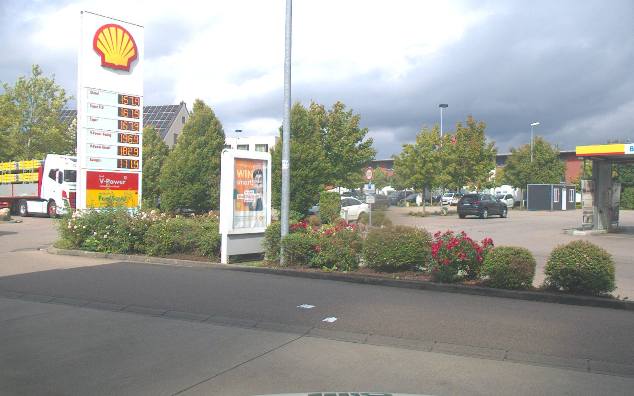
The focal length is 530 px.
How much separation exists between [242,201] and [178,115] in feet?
229

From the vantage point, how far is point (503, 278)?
882cm

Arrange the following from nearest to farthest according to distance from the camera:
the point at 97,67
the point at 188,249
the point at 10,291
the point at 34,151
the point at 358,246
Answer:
the point at 10,291 → the point at 358,246 → the point at 188,249 → the point at 97,67 → the point at 34,151

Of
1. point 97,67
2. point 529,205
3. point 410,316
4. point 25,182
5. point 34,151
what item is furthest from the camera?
point 34,151

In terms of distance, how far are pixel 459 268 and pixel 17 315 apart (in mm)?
6956

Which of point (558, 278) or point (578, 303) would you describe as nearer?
point (578, 303)

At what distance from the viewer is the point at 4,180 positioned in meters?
37.9

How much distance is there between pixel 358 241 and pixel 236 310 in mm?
3740

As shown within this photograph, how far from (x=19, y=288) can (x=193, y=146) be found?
24203 mm

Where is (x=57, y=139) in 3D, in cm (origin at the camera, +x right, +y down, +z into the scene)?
(-2944, -591, 5932)

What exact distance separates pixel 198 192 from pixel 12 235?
11.6 m

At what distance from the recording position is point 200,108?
33932 millimetres

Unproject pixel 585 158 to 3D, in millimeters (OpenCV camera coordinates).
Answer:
(11641, -1539, 23522)

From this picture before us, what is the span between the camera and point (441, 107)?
4202 centimetres

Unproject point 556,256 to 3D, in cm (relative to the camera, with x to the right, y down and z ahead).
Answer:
(382, 96, 868)

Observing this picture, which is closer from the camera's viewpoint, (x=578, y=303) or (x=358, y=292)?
(x=578, y=303)

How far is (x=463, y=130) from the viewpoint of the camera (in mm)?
42067

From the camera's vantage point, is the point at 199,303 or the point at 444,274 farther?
the point at 444,274

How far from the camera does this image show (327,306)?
776 cm

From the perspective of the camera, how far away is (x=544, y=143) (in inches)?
2178

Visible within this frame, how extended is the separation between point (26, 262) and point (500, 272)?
11.0m

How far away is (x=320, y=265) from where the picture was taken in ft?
39.2

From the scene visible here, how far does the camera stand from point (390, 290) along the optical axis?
9131 millimetres
